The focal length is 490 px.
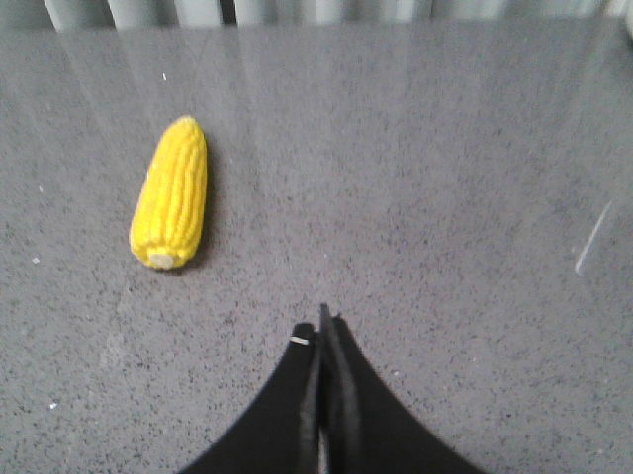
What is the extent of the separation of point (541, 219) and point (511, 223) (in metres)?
0.026

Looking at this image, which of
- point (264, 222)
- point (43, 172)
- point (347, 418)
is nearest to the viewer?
point (347, 418)

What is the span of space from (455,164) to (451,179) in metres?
0.022

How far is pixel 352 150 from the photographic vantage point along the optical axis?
0.483 m

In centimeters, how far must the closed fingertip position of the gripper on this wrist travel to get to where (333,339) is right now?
1.7

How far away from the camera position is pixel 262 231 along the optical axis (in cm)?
41.0

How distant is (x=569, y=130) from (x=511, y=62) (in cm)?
14.2

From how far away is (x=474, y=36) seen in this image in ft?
2.115

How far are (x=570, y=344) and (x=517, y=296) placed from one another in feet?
0.150

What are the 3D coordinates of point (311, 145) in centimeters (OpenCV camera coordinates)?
(-0.2, -8.1, 48.9)

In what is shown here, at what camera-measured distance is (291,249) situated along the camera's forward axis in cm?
39.5

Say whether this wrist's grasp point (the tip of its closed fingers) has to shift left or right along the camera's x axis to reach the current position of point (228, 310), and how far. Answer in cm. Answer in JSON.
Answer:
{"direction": "left", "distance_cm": 6.5}

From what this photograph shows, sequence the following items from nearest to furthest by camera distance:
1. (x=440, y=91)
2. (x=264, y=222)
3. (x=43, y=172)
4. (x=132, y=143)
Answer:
(x=264, y=222), (x=43, y=172), (x=132, y=143), (x=440, y=91)

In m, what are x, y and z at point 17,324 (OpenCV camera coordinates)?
(-0.213, 0.071, 0.353)

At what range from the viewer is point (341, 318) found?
0.348 meters

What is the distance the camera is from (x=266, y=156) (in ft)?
1.574

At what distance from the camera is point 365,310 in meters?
0.354

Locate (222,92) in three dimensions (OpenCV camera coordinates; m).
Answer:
(-0.105, -0.154, 0.562)

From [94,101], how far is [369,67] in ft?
1.055

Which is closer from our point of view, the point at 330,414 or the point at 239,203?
the point at 330,414

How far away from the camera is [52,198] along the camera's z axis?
44.1cm

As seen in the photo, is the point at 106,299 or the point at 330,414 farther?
the point at 106,299

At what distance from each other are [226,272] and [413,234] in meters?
0.156

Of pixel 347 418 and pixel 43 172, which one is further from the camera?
pixel 43 172

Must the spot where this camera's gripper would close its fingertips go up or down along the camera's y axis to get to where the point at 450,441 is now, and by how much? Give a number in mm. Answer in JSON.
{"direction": "down", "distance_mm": 96}

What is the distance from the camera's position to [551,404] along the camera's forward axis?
1.001 feet

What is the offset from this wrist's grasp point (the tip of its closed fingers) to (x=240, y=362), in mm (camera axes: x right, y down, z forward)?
(-52, 60, 211)
